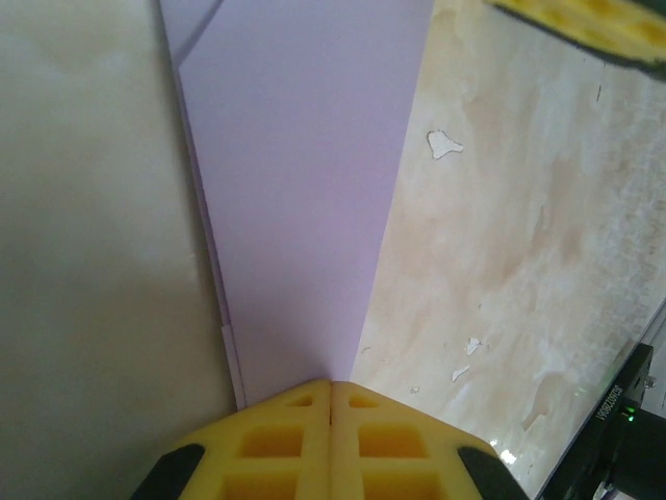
How far above or below the gripper's pointing line is the folded lilac paper located at column 302, row 188 in the wrist camera image? Answer: 1.9 inches up
Give me the depth of the folded lilac paper located at column 302, row 188. Answer: 3.0 inches
How much left-right adjustment before the fingers are lined up with the folded lilac paper located at column 302, row 188? Answer: 0.2 inches to the left
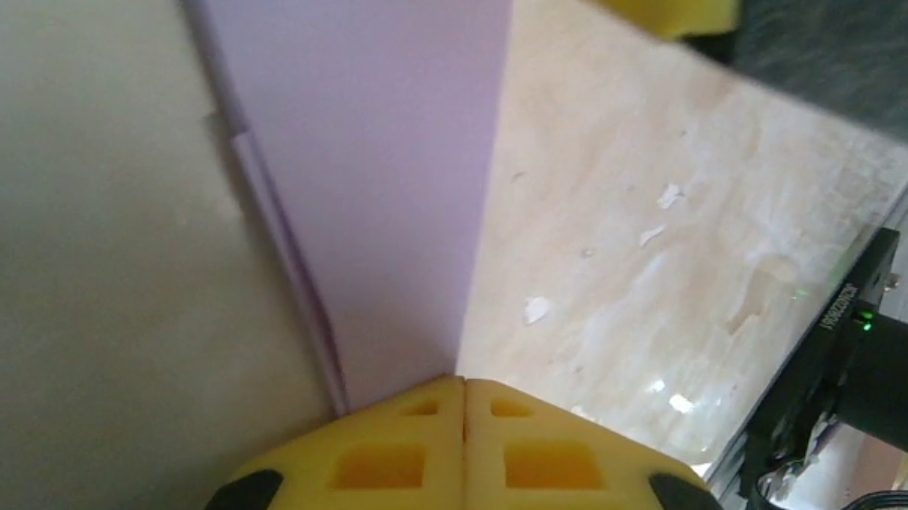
How far above or below the gripper's pointing line is the paper located at column 379, row 129 in the wrist camera image? Answer: 1.9 inches up
Give me the depth of the paper located at column 379, row 129. Answer: 2.8 inches
How much left-right adjustment before the fingers are lined up with the paper located at column 379, row 129? Answer: 0.4 inches to the left
